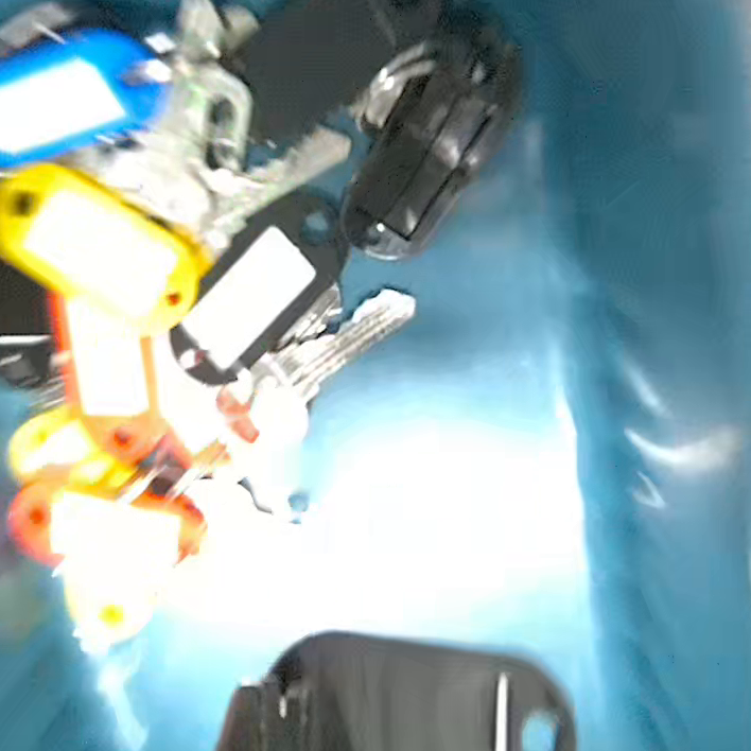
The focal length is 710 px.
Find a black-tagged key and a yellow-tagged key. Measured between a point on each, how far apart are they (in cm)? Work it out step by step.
Black-tagged key: pixel (452, 115), depth ≈ 14.0 cm
Yellow-tagged key: pixel (63, 225), depth ≈ 14.9 cm
Difference in the image plane ≈ 8.2 cm
Depth difference = 14.9 − 14.0 = 0.9 cm
Straight-line distance = √(difference in the image plane² + depth difference²) = √(8.2² + 0.9²) = 8.2 cm
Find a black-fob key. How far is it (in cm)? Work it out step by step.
Location: (282, 261)
Edge pixels: (181, 364), (334, 209)
Apparent size = √((334 − 181)² + (364 − 209)²) = 218 px
Actual size ≈ 4.6 cm
Distance = focal length × actual size / apparent size = 710 × 4.6 / 218 = 15.0 cm
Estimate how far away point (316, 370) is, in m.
0.165
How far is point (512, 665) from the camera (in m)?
0.177
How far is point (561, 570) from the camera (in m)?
0.169
